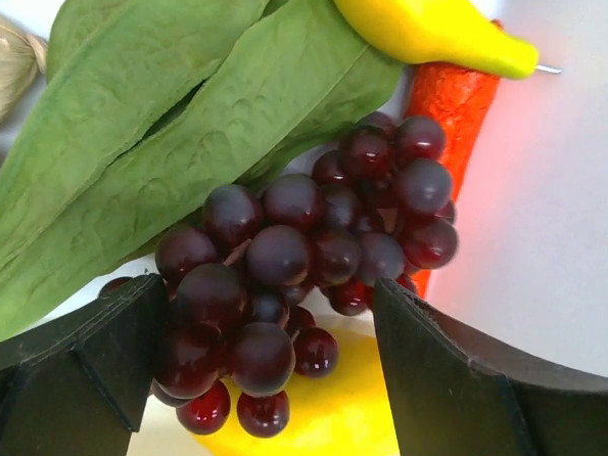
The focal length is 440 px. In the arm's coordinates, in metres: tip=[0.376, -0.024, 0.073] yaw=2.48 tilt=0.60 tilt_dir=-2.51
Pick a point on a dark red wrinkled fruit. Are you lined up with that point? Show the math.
Dark red wrinkled fruit: pixel (201, 416)
Where the gripper would land if lowered straight down: (267, 284)
Error right in the image ≈ -0.024 m
Error up in the image ≈ -0.035 m
Image right, in the arm's axes = (cos(yaw), sin(yaw)) = (cos(2.48), sin(2.48)) = (-0.789, 0.614)
Image up, in the arm's axes = (-sin(yaw), cos(yaw)) = (-0.614, -0.789)
Move = error right × image right + error up × image up = -0.024 × (-0.789, 0.614) + (-0.035) × (-0.614, -0.789) = (0.040, 0.013) m
New position = tip + move = (0.376, -0.024) + (0.040, 0.013) = (0.416, -0.011) m
Distance to move = √(0.040² + 0.013²) = 0.042 m
Lined up (within 0.02 m)? 0.042 ≥ 0.02, so no
